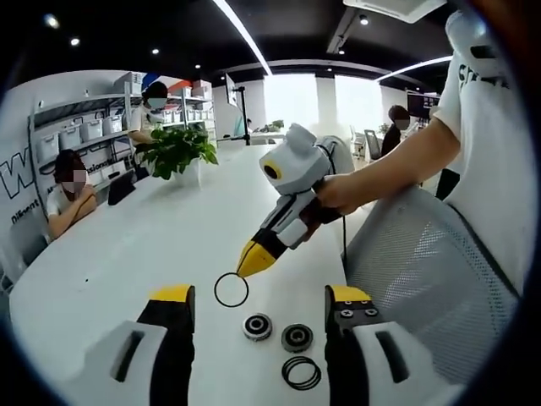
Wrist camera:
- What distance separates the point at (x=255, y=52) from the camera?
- 293.2 cm
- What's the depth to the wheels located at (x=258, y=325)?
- 20.3 cm
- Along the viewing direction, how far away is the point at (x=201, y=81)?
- 382.4 cm
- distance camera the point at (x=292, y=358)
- 16.7 cm
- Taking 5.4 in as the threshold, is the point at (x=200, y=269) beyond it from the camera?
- yes
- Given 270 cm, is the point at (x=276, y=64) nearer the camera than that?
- no
